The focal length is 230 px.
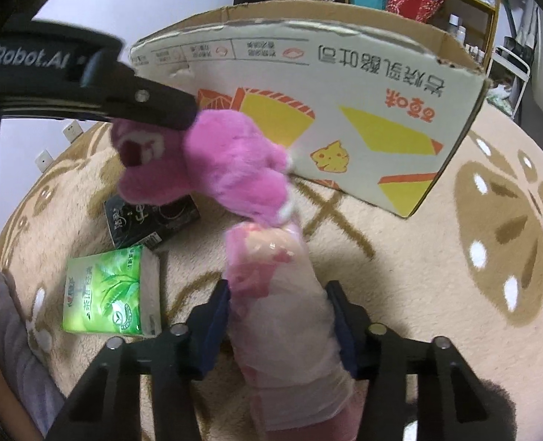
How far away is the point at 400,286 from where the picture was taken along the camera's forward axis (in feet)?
0.383

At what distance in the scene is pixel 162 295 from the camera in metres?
0.127

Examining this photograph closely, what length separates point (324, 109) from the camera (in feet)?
0.349

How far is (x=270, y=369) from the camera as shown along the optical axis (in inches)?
3.32

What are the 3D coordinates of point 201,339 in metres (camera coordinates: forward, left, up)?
(0.072, 0.026, -0.043)

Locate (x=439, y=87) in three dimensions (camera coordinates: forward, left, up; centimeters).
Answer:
(6.2, -6.8, 5.5)

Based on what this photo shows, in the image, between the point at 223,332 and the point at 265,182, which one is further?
the point at 265,182

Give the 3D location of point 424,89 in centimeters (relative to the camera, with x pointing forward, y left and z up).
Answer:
(6.7, -6.3, 5.5)

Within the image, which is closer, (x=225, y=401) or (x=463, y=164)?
(x=225, y=401)

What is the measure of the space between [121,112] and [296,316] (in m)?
0.114

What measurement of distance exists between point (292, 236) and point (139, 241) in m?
0.096

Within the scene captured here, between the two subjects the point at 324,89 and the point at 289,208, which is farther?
the point at 289,208

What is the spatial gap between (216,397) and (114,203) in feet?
0.469

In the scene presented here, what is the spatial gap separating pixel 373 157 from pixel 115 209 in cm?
17.1

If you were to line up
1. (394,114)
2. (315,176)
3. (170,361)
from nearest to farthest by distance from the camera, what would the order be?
(170,361), (394,114), (315,176)

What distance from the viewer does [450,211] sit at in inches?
5.37

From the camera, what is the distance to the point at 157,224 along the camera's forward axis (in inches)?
5.28

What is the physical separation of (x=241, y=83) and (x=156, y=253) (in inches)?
4.84

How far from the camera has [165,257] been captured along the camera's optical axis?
141 millimetres

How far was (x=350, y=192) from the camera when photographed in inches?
5.85

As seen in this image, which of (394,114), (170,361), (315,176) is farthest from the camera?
(315,176)

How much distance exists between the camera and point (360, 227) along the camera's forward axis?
0.140 metres
